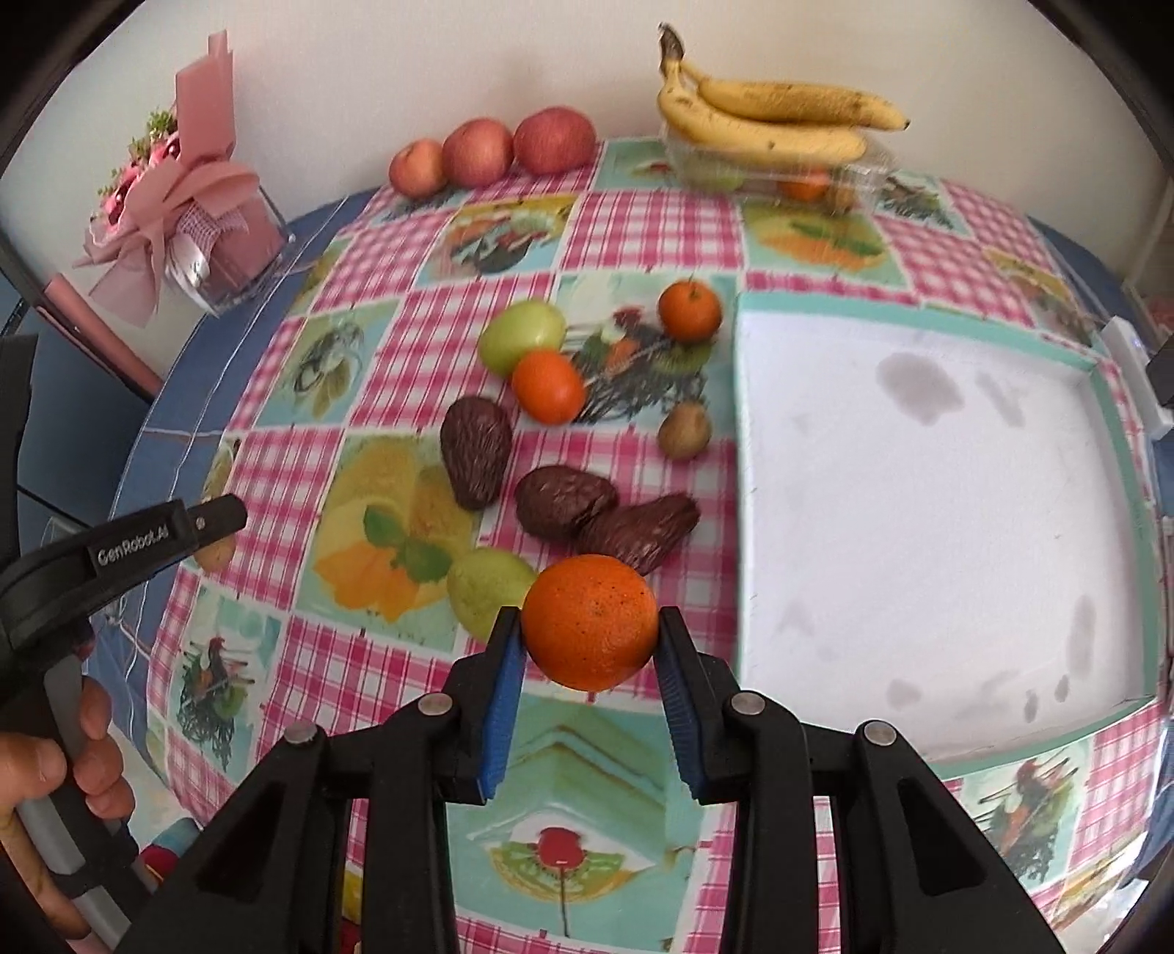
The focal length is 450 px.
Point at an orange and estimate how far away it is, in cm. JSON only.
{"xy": [589, 621], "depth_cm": 10.5}
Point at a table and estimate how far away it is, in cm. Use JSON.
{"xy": [646, 221], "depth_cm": 28.6}
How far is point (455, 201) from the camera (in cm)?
36.6
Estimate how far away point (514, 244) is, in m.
0.303
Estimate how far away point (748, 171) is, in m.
0.249
